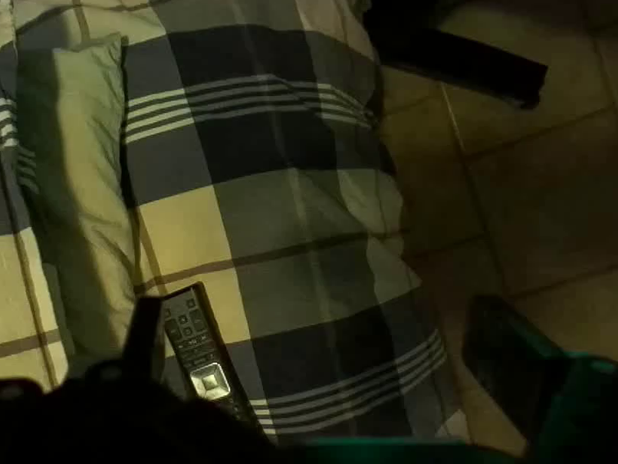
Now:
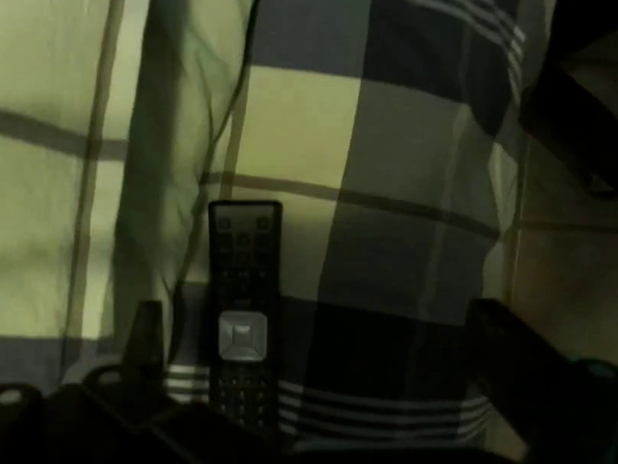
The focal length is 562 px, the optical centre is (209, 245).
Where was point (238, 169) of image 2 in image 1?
[163, 272]
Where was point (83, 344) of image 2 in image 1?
hidden
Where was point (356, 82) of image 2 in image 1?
[210, 187]
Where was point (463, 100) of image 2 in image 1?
[287, 165]
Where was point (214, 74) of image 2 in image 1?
[111, 231]
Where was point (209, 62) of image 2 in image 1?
[104, 226]
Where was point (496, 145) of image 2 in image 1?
[340, 171]
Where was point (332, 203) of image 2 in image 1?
[232, 269]
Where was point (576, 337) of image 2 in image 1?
[559, 233]
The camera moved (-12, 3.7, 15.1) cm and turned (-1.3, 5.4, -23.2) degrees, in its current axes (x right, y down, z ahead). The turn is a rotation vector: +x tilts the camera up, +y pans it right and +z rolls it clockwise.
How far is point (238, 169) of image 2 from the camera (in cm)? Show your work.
Match in image 1: (163, 272)
Lens distortion: small
With the camera's turn undone = (163, 272) rotated by (1.3, -5.4, 23.2) degrees = (106, 229)
Disparity in x = 106 - 238 = -132 px
Pixels from centre = 106 - 209 = -103 px
Depth = (focal length * move right - pixels from centre * move ahead) / disparity = (562 * (-12) - (-103) * 15.1) / (-132) = (-6744 - (-1555.3)) / (-132) = -5188.7 / (-132) = 39.3 cm
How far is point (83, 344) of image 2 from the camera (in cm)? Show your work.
Match in image 1: hidden, so can't triangulate
Estimated depth ≈ 23.0 cm
